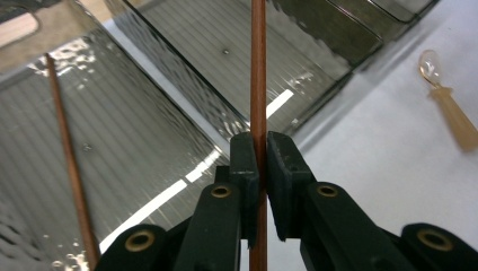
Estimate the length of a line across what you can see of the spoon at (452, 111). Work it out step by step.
Actual size ≈ 13.6 cm
Opposite edges: (422, 53), (472, 149)
Size in the image = √((472 − 422)² + (149 − 53)²) = 108 px
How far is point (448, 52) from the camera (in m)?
0.33
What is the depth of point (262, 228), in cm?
8.8
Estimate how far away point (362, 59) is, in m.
0.21
